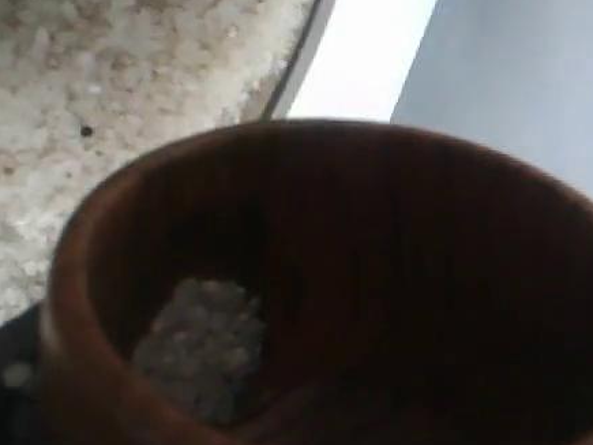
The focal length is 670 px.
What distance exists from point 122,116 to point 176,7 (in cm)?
2.7

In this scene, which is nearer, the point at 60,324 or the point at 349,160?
the point at 60,324

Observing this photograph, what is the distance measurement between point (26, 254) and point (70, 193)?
0.015 metres

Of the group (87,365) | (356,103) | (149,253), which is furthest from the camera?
(356,103)

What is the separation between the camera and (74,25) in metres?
0.135

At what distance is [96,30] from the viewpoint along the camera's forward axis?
0.454 ft

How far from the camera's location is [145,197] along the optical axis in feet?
0.318

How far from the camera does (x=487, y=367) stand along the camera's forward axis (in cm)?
11.6

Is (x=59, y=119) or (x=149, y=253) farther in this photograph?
(x=59, y=119)

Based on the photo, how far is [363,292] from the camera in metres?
0.123

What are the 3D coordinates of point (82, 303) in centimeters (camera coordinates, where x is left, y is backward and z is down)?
(2.3, -7.4, 0.9)

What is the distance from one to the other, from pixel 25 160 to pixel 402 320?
3.26 inches

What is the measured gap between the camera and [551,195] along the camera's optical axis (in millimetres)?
101

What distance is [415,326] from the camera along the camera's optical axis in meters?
0.123

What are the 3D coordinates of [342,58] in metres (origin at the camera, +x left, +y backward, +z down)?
(-0.019, -0.277, -0.069)

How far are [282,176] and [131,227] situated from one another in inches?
1.12

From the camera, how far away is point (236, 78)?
0.528ft

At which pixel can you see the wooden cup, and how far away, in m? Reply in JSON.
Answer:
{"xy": [352, 270], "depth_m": 0.122}
